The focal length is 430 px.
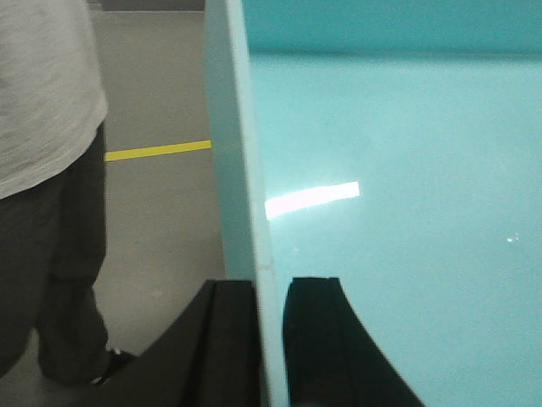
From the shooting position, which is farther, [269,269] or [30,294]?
[30,294]

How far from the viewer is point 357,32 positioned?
0.234 meters

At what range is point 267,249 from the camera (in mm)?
109

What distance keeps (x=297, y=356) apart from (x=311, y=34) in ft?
0.616

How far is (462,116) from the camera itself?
0.789 ft

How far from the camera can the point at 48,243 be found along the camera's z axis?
557 mm

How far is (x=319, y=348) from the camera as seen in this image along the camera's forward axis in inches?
3.38

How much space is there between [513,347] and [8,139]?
0.461 meters

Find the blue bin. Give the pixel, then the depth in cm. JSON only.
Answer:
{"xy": [397, 209], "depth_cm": 22.3}

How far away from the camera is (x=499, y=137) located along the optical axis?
247 millimetres

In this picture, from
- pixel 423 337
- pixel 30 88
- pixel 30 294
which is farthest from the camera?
pixel 30 294

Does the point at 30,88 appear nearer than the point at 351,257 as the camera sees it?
No

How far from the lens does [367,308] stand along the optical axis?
20.8 cm

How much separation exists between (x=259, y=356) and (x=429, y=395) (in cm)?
13.8

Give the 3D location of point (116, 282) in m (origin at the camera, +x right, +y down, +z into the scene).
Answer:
(-0.489, 0.251, 1.398)

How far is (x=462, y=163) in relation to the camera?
0.768 ft

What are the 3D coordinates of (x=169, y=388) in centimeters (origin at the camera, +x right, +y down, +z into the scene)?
(-1.6, 3.0, 7.2)

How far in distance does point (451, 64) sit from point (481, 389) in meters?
0.172
